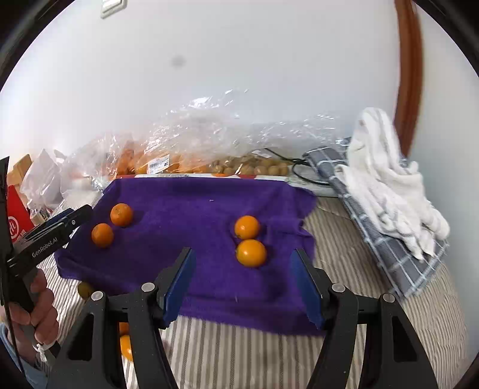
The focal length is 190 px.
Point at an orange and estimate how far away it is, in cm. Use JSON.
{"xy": [250, 251], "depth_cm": 20.0}
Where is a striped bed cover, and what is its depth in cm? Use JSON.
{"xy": [208, 355], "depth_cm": 13.4}
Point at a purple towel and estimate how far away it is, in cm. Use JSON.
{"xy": [193, 212], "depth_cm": 28.5}
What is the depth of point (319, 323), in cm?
6.2
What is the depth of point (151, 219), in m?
0.274
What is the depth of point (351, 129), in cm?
37.2
